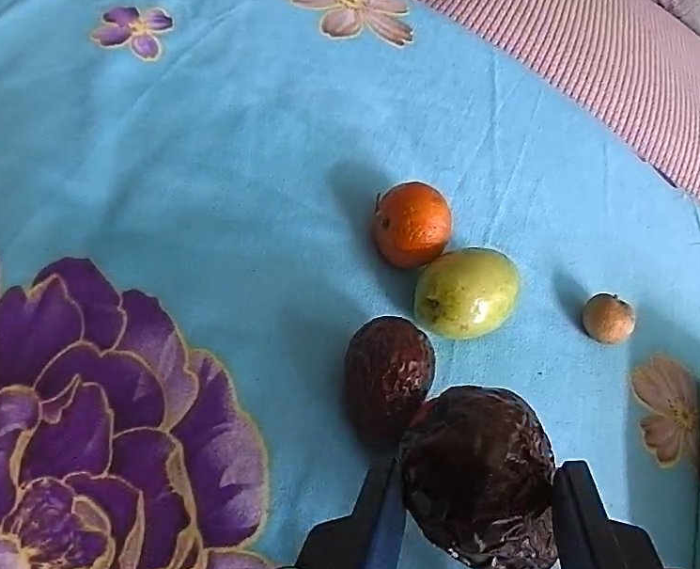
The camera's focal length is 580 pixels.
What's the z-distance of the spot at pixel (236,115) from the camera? 25.0 centimetres
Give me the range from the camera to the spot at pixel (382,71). 30.6 centimetres
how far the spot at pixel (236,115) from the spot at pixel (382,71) 9.8 centimetres
